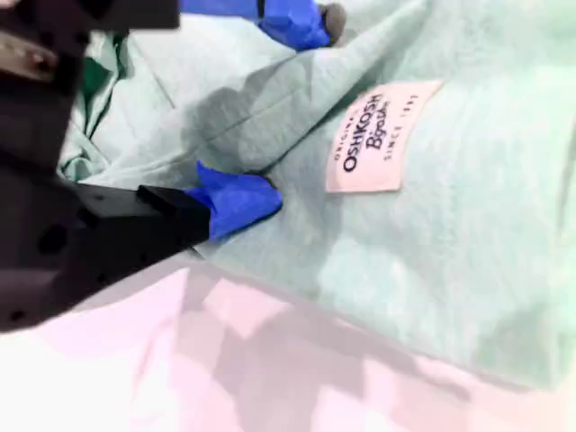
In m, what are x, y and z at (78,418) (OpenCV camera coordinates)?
(-0.096, 0.096, 0.166)

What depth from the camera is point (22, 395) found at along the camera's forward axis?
192 millimetres

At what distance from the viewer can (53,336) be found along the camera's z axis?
0.19 m

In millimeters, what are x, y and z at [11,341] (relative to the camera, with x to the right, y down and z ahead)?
(-156, 77, 210)

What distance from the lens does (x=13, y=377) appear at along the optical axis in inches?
7.87

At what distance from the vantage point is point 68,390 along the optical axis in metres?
0.17

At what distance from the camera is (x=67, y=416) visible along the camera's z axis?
0.17 m

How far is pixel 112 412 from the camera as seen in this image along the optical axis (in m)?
0.16

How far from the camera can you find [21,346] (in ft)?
0.67

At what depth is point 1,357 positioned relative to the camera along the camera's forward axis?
21.1cm
